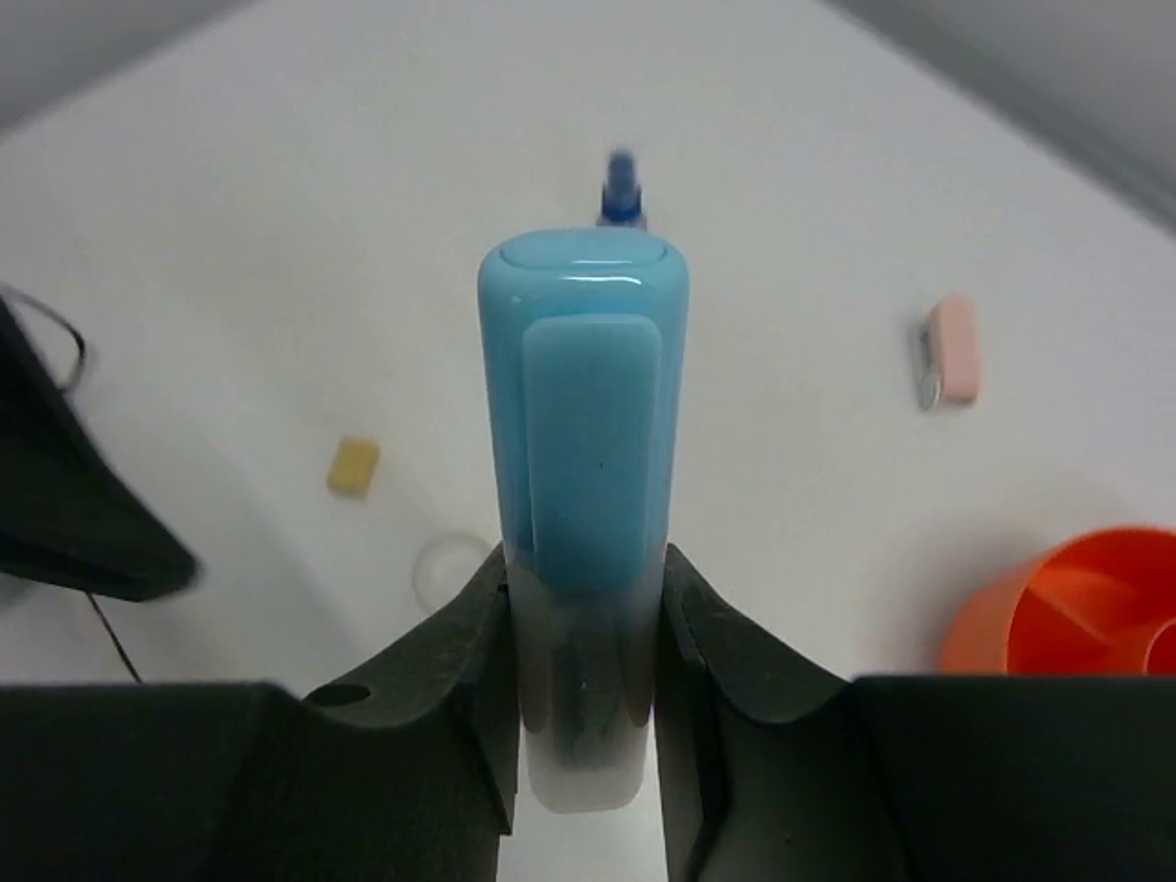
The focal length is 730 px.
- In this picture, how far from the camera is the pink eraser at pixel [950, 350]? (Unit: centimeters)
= 43.1
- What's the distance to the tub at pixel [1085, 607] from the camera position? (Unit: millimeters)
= 359
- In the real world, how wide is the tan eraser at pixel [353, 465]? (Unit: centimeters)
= 2.7
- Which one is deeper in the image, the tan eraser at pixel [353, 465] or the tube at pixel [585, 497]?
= tan eraser
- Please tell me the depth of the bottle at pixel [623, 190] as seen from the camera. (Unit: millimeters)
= 385
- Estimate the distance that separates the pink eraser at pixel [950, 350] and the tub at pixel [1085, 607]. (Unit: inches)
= 6.3
